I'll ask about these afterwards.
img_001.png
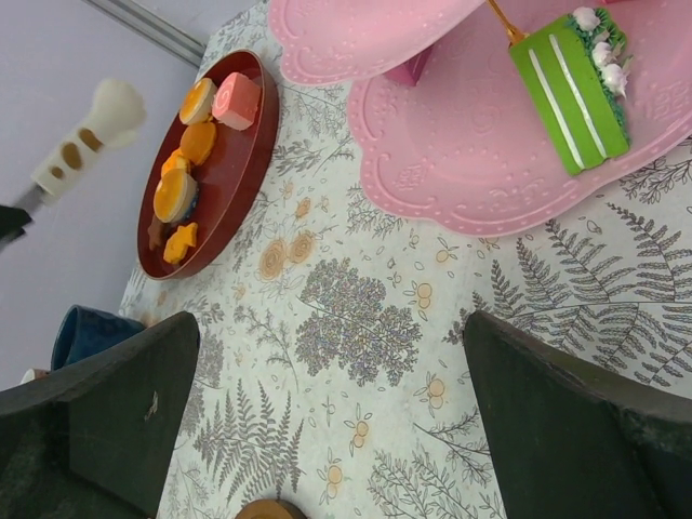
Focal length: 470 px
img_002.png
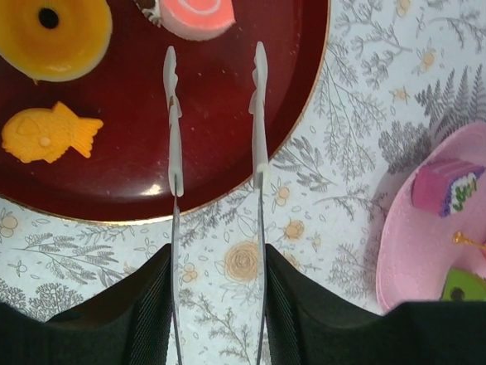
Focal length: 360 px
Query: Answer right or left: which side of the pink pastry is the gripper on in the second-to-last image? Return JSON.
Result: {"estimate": "right"}
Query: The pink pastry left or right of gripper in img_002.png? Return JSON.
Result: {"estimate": "right"}
